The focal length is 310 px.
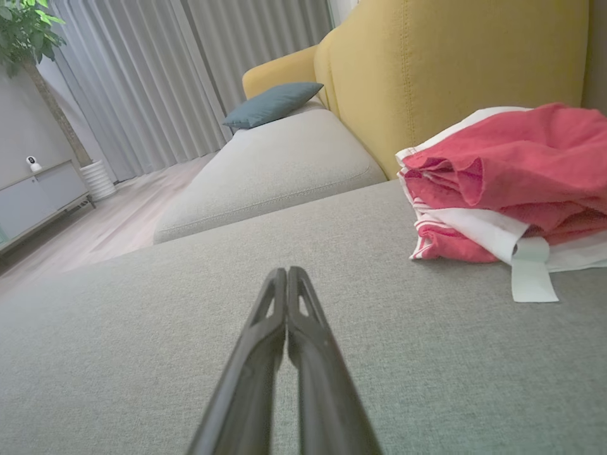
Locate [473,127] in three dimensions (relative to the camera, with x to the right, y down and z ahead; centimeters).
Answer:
(15.5, -9.1, 30.1)

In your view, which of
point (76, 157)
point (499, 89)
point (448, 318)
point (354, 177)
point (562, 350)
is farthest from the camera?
point (76, 157)

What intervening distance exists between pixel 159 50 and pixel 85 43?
0.812 meters

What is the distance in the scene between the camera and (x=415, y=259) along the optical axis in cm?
26.7

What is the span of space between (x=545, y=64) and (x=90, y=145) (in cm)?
420.1

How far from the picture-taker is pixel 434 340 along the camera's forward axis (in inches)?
7.78

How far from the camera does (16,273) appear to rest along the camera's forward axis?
1820mm

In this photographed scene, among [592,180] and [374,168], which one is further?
[374,168]

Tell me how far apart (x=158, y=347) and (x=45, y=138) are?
362.6 centimetres

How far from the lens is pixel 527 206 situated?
0.221 metres

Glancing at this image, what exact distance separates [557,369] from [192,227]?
64.6 centimetres

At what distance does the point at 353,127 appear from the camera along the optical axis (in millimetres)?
1066

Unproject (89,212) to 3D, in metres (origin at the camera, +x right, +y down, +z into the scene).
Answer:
(-2.002, -0.149, 2.797)

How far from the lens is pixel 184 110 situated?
3631mm

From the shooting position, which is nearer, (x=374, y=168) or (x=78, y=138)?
(x=374, y=168)

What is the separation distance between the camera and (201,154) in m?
3.838

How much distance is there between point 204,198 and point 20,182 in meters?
2.428

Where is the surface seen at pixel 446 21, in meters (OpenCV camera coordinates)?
(0.208, -0.302, 0.485)

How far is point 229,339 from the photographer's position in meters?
0.241

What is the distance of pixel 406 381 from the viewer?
0.180 m

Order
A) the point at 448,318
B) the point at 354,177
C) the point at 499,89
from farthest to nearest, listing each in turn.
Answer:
the point at 354,177
the point at 499,89
the point at 448,318

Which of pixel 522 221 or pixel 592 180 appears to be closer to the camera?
pixel 592 180

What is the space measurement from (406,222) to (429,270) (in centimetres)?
8.3
